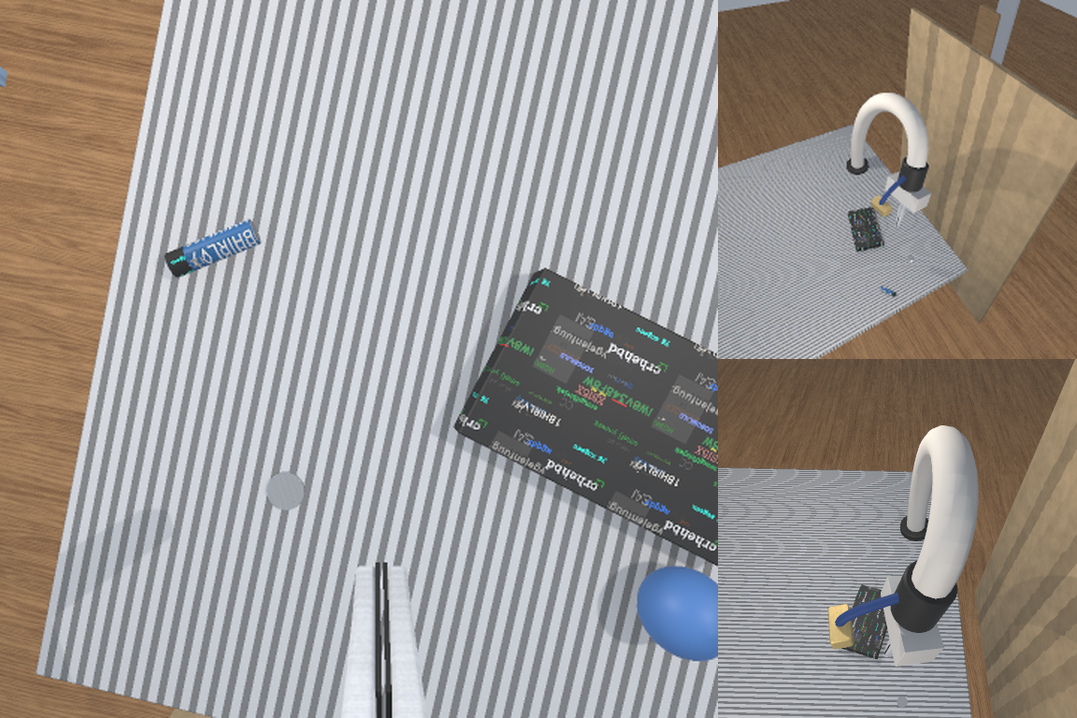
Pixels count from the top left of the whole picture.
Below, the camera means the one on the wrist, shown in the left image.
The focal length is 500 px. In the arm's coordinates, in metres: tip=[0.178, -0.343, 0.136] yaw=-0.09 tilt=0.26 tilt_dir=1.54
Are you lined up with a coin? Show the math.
Coin: at (284, 491)
Going straight down, the gripper lands at: (383, 458)
Gap right in the image ≈ -0.056 m
Gap up in the image ≈ -0.017 m
Image right, in the arm's axes = (cos(yaw), sin(yaw)) = (cos(-0.09), sin(-0.09)) = (0.996, -0.090)
Image up, in the arm's axes = (-sin(yaw), cos(yaw)) = (0.090, 0.996)
Move = gap right · image right + gap up · image up = -0.056 · (0.996, -0.090) + (-0.017) · (0.090, 0.996) = (-0.057, -0.012) m
New position = tip + move = (0.178, -0.343) + (-0.057, -0.012) = (0.121, -0.355) m
Distance to move = √((-0.057)² + (-0.012)²) = 0.058 m
Lined up (within 0.02 m)? 0.058 ≥ 0.02, so no
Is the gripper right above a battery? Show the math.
Battery: at (213, 248)
Going straight down, the gripper lands at: (383, 458)
Gap right in the image ≈ -0.088 m
Gap up in the image ≈ 0.117 m
Image right, in the arm's axes = (cos(yaw), sin(yaw)) = (cos(-0.09), sin(-0.09)) = (0.996, -0.090)
Image up, in the arm's axes = (-sin(yaw), cos(yaw)) = (0.090, 0.996)
Move = gap right · image right + gap up · image up = -0.088 · (0.996, -0.090) + 0.117 · (0.090, 0.996) = (-0.077, 0.124) m
New position = tip + move = (0.178, -0.343) + (-0.077, 0.124) = (0.101, -0.219) m
Distance to move = √((-0.077)² + 0.124²) = 0.146 m
Lined up (within 0.02 m)? 0.146 ≥ 0.02, so no
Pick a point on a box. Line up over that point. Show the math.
Box: at (641, 420)
Going straight down, the gripper lands at: (383, 458)
Gap right in the image ≈ 0.129 m
Gap up in the image ≈ 0.023 m
Image right, in the arm's axes = (cos(yaw), sin(yaw)) = (cos(-0.09), sin(-0.09)) = (0.996, -0.090)
Image up, in the arm's axes = (-sin(yaw), cos(yaw)) = (0.090, 0.996)
Move = gap right · image right + gap up · image up = 0.129 · (0.996, -0.090) + 0.023 · (0.090, 0.996) = (0.131, 0.011) m
New position = tip + move = (0.178, -0.343) + (0.131, 0.011) = (0.309, -0.332) m
Distance to move = √(0.131² + 0.011²) = 0.131 m
Lined up to begin with (within 0.02 m)? 0.131 ≥ 0.02, so no
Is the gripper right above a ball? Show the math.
Ball: at (687, 614)
Going straight down, the gripper lands at: (383, 458)
Gap right in the image ≈ 0.142 m
Gap up in the image ≈ -0.067 m
Image right, in the arm's axes = (cos(yaw), sin(yaw)) = (cos(-0.09), sin(-0.09)) = (0.996, -0.090)
Image up, in the arm's axes = (-sin(yaw), cos(yaw)) = (0.090, 0.996)
Move = gap right · image right + gap up · image up = 0.142 · (0.996, -0.090) + (-0.067) · (0.090, 0.996) = (0.135, -0.080) m
New position = tip + move = (0.178, -0.343) + (0.135, -0.080) = (0.313, -0.423) m
Distance to move = √(0.135² + (-0.080)²) = 0.157 m
Lined up (within 0.02 m)? 0.157 ≥ 0.02, so no
